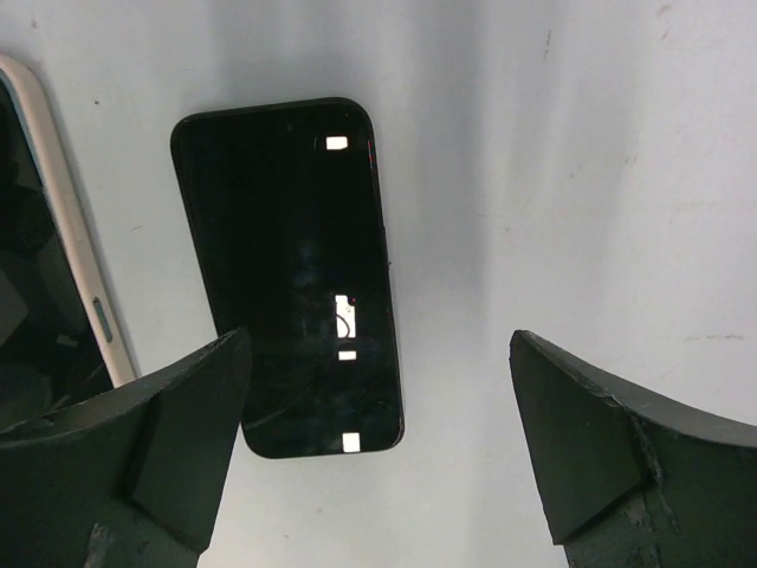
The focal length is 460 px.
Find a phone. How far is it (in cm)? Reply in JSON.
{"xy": [279, 178], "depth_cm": 16.6}
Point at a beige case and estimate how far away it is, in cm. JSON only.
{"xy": [30, 101], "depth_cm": 15.4}
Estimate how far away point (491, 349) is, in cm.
19.6
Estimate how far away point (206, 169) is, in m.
0.16
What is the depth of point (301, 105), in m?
0.16
